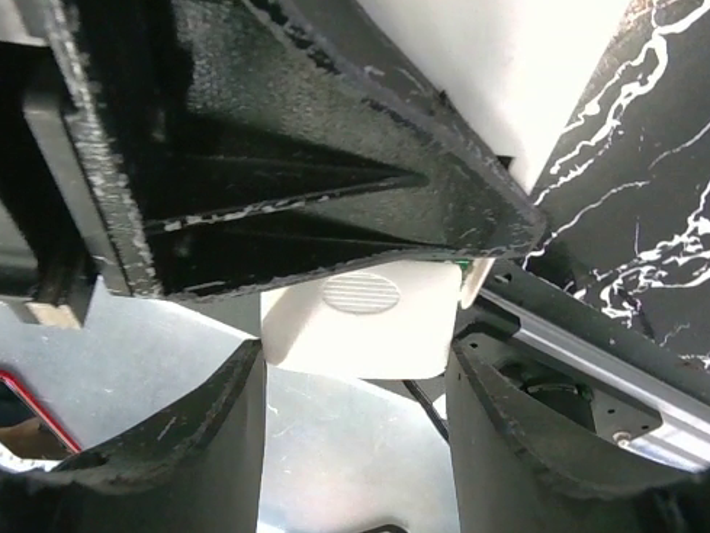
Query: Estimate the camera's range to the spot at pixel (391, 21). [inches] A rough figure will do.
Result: 3
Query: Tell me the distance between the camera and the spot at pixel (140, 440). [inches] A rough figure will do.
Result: 3
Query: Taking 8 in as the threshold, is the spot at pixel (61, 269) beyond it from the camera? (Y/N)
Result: N
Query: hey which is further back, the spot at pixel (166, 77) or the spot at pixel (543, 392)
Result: spot at pixel (543, 392)
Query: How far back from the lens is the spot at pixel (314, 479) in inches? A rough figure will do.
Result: 23
